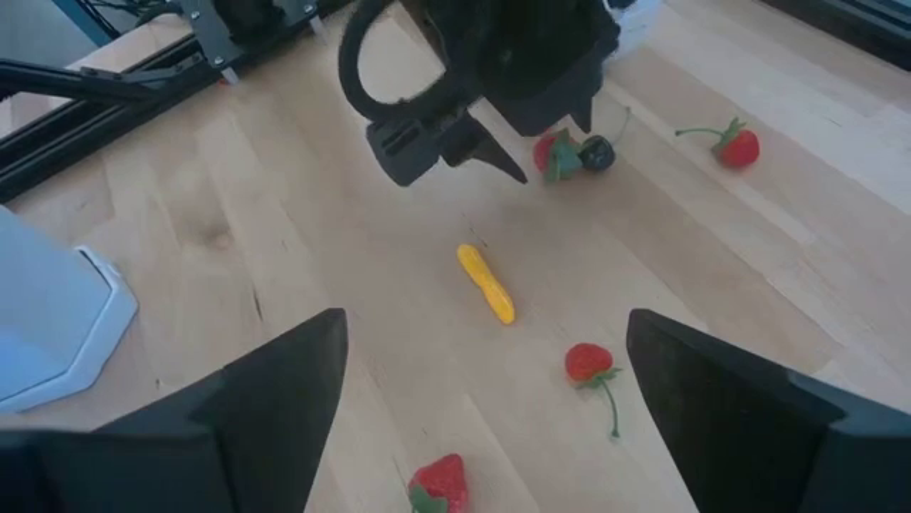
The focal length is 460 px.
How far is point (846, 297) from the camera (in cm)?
26.4
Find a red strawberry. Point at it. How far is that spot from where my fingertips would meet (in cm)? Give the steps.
Where the fingertips would meet: at (500, 332), depth: about 10.9 cm
Red strawberry: at (735, 150), depth: about 31.1 cm
Forward = object depth - fingertip depth = 31.1 - 10.9 = 20.2 cm
Right of the fingertips: about 18.0 cm
Down from the fingertips: about -8.9 cm
Distance = sqrt(forward^2 + right^2 + down^2) = sqrt(20.2^2 + 18.0^2 + (-8.9)^2) = 28.5 cm
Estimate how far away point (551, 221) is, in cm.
32.9
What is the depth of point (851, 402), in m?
0.063
